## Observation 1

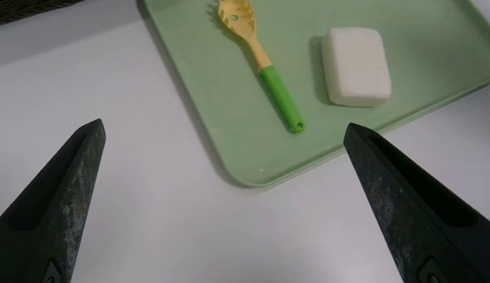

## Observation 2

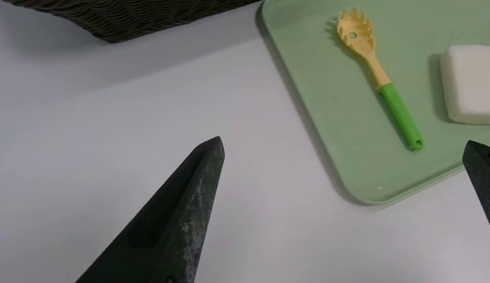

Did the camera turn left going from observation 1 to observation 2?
Yes

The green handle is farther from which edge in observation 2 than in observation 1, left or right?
Left

